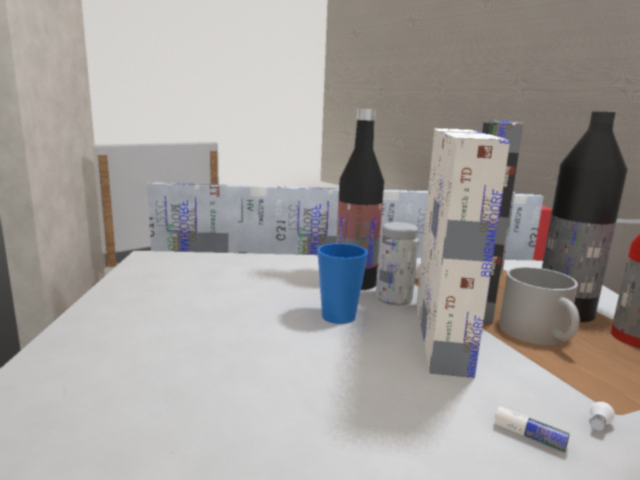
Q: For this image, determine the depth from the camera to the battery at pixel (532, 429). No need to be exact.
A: 45 cm
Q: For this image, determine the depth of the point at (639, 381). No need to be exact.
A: 57 cm
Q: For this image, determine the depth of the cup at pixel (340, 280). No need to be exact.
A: 66 cm
